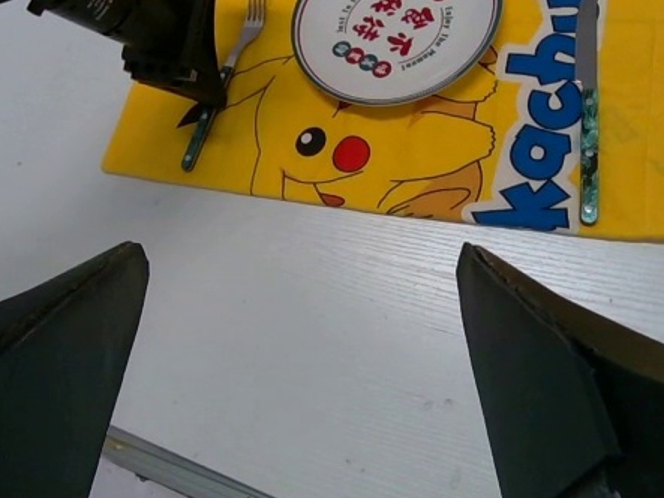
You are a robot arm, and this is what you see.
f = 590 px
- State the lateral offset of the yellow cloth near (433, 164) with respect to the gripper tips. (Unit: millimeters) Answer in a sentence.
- My estimate is 96 millimetres right.
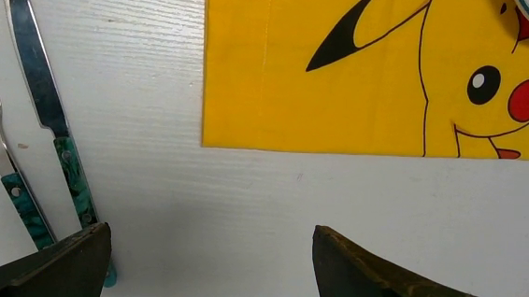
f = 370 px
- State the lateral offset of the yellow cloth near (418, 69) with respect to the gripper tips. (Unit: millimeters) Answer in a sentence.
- My estimate is 152 millimetres right.
